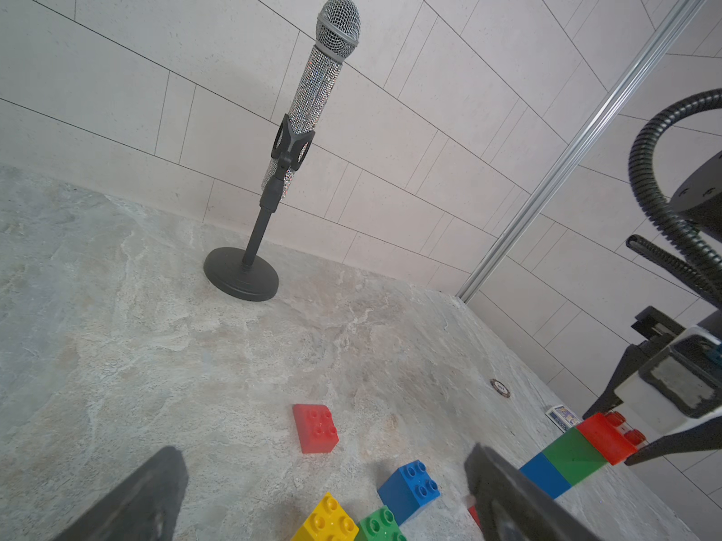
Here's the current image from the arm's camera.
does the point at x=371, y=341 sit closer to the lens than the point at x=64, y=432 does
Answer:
nope
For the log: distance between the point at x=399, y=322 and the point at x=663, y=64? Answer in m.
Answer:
0.778 m
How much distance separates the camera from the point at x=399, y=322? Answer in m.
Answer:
0.560 m
